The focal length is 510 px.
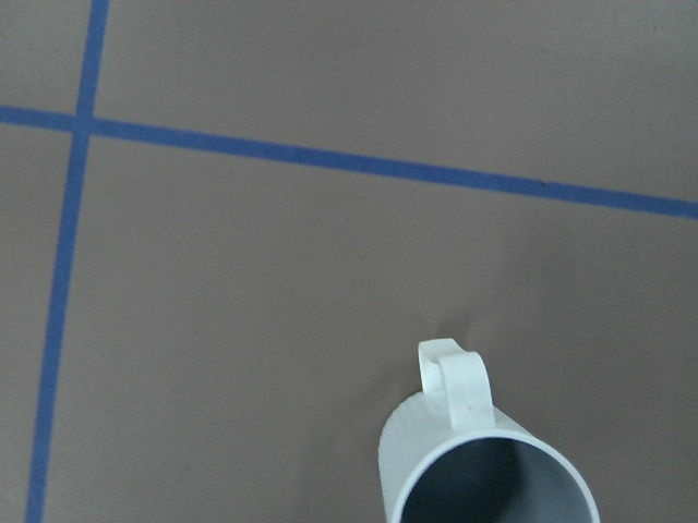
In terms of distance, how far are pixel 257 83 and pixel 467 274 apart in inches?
6.27

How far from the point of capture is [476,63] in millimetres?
288

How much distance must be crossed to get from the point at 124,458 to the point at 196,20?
0.25 m

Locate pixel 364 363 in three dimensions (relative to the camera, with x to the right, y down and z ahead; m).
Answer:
(0.009, 0.056, 0.284)

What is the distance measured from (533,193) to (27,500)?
33.3 centimetres

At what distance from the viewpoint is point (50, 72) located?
0.28 metres

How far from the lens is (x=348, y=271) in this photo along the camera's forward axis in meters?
0.28

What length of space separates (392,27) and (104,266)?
210 millimetres

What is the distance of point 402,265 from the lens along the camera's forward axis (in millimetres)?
285

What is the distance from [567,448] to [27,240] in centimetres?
32.6

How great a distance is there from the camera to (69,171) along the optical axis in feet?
0.93

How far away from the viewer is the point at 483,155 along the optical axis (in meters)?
0.29

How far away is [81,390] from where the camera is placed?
28.2 centimetres

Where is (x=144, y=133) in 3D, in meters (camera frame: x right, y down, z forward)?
(-0.115, -0.073, 0.283)

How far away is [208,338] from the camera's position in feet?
0.93

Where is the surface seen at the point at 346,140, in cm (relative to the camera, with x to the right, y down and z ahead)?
(-0.2, -7.0, 28.5)

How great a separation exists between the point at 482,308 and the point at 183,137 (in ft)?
0.63

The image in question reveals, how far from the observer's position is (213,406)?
28.4 cm
